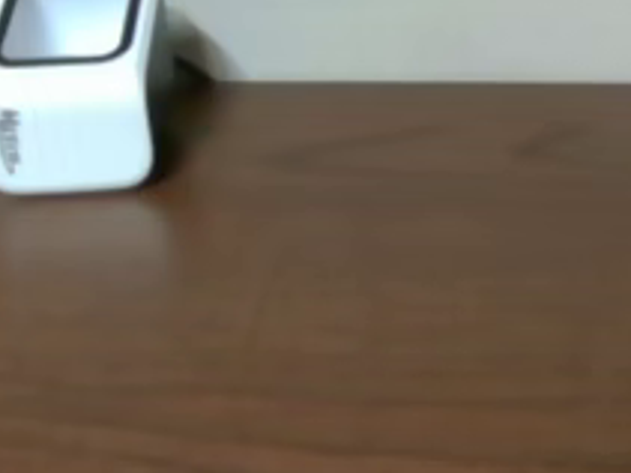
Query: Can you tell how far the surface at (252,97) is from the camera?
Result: 24.1 in
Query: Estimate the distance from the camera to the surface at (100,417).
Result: 14.7 in
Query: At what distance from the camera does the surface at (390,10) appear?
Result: 23.0 in
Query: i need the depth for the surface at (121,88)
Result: 19.2 in
